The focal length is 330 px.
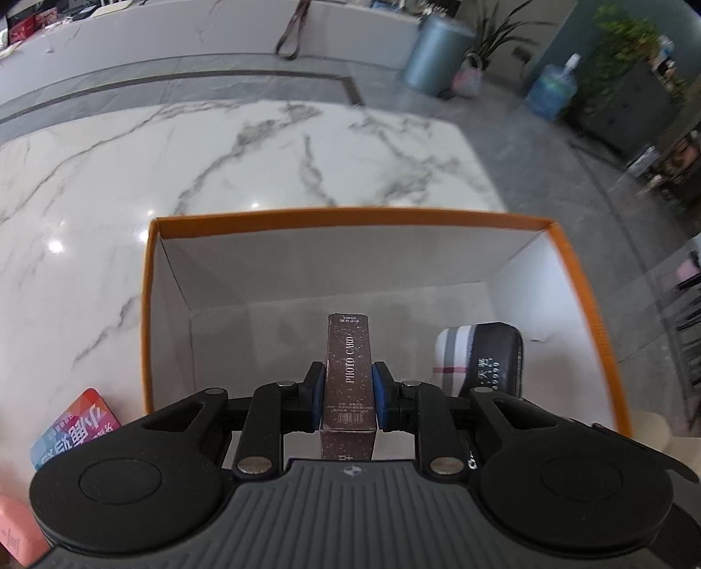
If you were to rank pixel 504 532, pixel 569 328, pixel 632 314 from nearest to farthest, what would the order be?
pixel 504 532, pixel 569 328, pixel 632 314

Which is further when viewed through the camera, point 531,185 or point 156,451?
point 531,185

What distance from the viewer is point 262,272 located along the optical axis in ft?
0.730

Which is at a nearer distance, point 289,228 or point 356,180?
point 289,228

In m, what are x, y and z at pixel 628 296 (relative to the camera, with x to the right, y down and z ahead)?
(1.368, 0.018, 1.187)

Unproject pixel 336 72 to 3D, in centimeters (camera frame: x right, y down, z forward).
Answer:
(-7.3, -102.0, 126.5)

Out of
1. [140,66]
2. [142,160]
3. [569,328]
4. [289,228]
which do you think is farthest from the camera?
[140,66]

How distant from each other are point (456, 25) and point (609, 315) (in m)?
1.449

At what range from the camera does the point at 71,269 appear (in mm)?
222

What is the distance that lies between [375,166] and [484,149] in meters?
1.164

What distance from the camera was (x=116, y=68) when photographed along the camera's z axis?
0.960 m

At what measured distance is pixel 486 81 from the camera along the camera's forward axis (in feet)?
5.840

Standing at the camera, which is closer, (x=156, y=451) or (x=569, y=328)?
(x=156, y=451)

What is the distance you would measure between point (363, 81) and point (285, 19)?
48.8 cm

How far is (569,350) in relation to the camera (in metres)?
0.234

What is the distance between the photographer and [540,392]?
0.871 ft

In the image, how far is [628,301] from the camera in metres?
1.163

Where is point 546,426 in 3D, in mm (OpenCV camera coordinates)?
(52, 36, 71)

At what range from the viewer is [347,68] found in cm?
131.1

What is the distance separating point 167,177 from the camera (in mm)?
293

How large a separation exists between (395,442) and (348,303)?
0.407ft

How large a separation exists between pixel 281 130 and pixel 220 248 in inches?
10.03

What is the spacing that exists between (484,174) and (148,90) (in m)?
1.291
